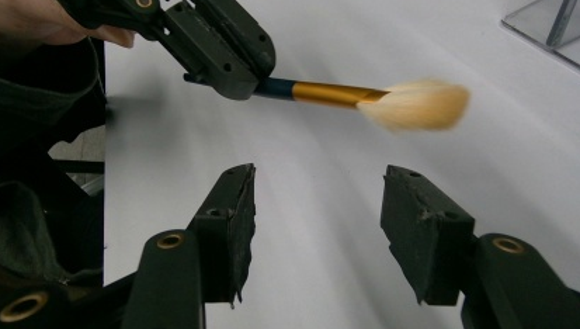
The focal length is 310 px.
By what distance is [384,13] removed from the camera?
25.1cm

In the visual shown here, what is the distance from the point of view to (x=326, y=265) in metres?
0.155

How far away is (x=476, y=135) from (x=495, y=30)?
8.8 centimetres

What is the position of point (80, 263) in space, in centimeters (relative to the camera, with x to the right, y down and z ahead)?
(-20.8, 9.8, 30.0)

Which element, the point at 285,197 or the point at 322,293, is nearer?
the point at 322,293

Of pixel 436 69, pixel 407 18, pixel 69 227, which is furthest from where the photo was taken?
pixel 69 227

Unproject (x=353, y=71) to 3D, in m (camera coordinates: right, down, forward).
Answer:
(0.047, -0.069, 0.226)

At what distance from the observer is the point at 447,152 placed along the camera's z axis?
16.6 cm

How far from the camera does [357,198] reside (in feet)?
0.555

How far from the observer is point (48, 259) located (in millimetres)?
283

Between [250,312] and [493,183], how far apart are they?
5.39 inches

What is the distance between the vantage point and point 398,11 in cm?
24.5

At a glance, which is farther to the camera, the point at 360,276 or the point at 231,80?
the point at 360,276

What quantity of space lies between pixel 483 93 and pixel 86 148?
1511 mm

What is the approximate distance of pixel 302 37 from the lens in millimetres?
273

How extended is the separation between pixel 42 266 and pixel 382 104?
347 mm

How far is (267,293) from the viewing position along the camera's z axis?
15.8 centimetres

